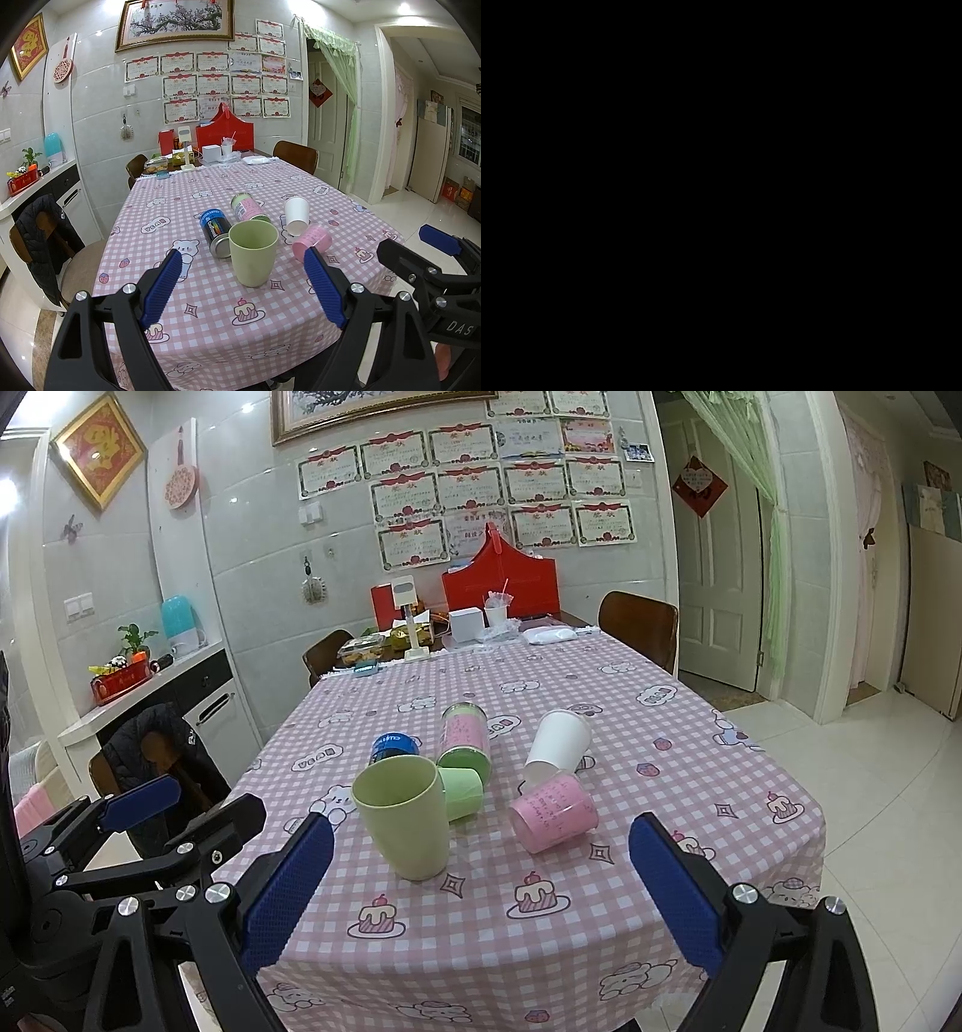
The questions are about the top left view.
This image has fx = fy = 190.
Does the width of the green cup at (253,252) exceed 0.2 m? no
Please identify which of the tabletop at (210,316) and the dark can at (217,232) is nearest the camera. the tabletop
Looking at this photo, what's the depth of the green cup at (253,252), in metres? 0.258 m
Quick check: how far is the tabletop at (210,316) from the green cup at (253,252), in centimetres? 13.1 cm
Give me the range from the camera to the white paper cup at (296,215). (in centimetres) 42.6 cm
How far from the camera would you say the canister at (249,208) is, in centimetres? 43.8 cm
